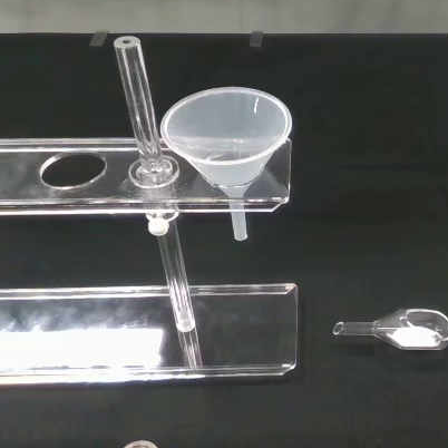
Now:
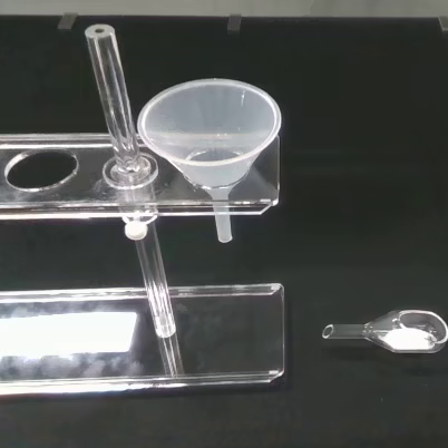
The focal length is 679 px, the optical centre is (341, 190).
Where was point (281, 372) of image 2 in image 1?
[293, 366]
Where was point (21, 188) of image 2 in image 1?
[54, 187]
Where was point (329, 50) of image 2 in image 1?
[346, 65]
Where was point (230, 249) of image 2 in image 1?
[247, 249]
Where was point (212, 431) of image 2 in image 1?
[227, 419]
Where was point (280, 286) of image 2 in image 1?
[294, 286]
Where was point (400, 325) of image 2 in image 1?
[407, 323]
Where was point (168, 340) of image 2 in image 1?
[188, 334]
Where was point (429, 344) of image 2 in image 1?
[435, 342]
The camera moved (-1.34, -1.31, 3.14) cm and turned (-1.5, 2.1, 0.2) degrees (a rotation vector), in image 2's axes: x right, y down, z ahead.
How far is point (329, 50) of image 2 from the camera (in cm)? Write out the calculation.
In image 1: (346, 65)
Lens distortion: small
Without the rotation = (346, 65) rotated by (1.5, -2.1, -0.2) degrees = (321, 46)
Disparity in x = 321 - 329 = -8 px, too small to triangulate
Estimated depth ≈ 94.1 cm
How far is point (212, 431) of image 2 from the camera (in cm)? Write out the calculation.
In image 1: (227, 419)
Lens distortion: small
Without the rotation = (227, 419) rotated by (1.5, -2.1, -0.2) degrees = (203, 401)
Disparity in y = 401 - 431 = -30 px
Pixels from centre = 401 - 190 = 211 px
Depth = (focal length · move down - pixels from centre · move ahead) / disparity = (679 · (-1.31) - 211 · 3.14) / (-30) = (-889.49 - 662.54) / (-30) = -1552.03 / (-30) = 51.7 cm
